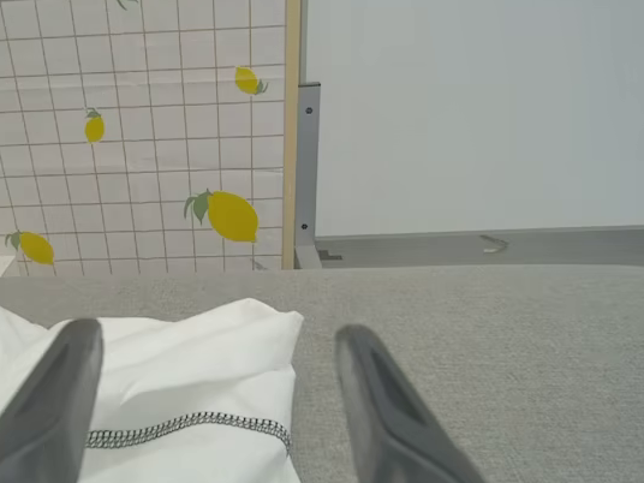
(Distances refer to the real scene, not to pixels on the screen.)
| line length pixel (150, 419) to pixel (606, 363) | 270 mm |
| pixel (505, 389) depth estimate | 342 mm |
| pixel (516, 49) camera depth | 1078 mm |
